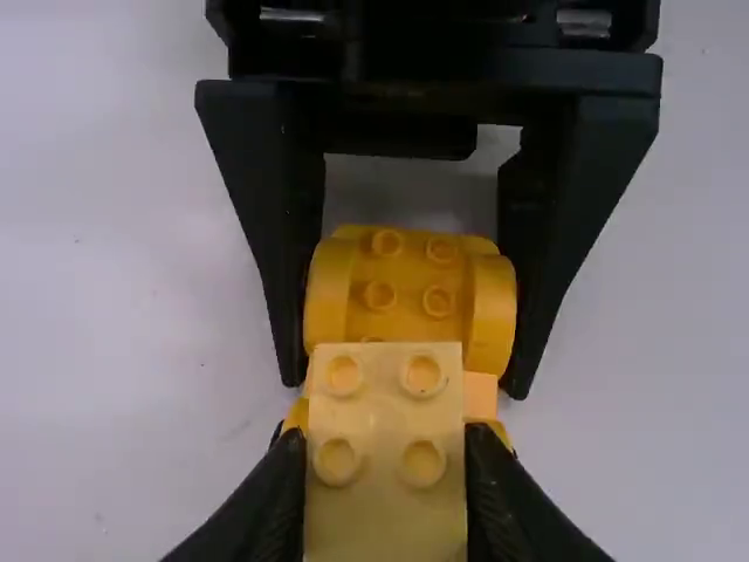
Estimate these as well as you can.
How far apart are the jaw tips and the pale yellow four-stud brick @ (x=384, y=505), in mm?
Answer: Something like 12 mm.
